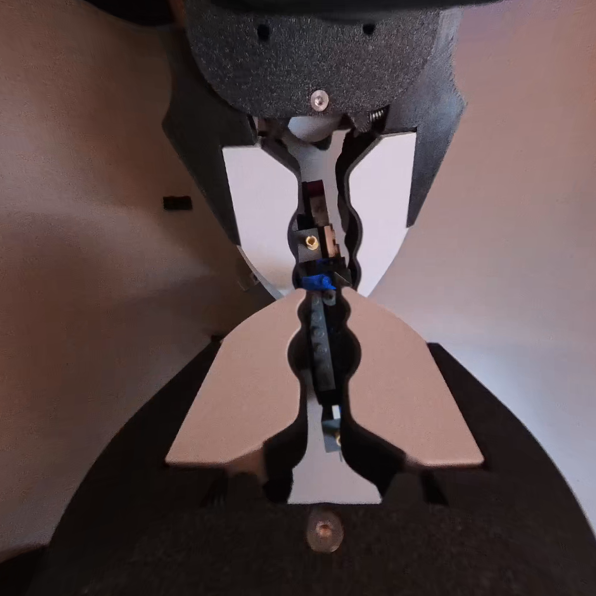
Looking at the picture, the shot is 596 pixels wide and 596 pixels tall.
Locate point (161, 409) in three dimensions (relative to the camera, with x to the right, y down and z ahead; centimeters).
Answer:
(-3.2, 2.7, 7.7)

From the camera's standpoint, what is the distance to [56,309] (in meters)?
0.215

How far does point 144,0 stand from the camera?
221 mm

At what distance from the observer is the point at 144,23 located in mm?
228

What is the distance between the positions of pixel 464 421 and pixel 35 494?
0.262 m

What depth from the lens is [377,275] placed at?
15.5cm

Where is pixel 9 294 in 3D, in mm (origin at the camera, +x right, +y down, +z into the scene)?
(-178, -1, 214)

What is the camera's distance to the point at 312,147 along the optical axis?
23.1 centimetres

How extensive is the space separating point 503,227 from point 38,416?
35.1cm

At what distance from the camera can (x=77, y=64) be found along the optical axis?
0.226 m

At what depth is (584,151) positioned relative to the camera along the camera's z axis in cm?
24.2

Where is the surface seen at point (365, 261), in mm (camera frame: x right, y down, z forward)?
(34, -17, 148)

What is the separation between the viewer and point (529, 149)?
0.786 feet

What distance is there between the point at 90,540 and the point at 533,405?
28.5cm

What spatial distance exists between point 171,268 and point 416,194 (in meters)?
0.164

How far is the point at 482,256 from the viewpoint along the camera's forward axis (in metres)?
0.232
